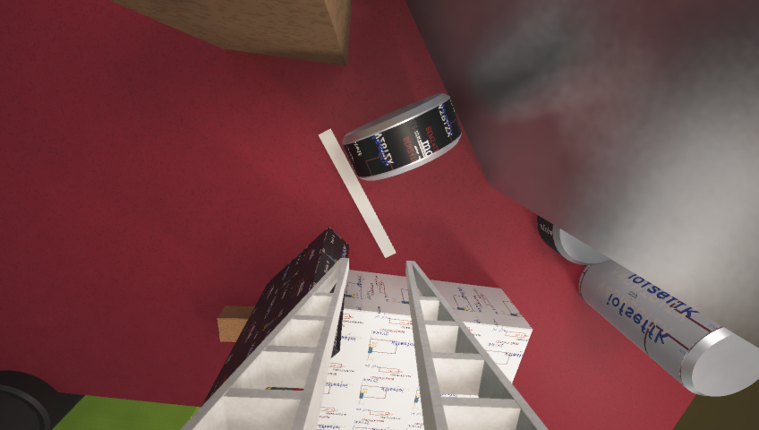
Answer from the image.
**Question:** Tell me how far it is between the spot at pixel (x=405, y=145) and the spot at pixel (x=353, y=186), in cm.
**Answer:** 9.9 cm

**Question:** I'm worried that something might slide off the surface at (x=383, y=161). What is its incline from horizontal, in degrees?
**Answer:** 28°

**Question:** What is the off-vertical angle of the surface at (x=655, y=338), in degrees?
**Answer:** 0°

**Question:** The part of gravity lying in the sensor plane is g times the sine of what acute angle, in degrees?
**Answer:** 19°

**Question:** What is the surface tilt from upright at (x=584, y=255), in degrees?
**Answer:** 90°

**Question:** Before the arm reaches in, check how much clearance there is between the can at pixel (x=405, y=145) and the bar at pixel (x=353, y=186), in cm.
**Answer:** 1.9 cm

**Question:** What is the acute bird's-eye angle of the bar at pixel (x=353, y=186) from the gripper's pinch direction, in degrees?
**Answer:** 62°

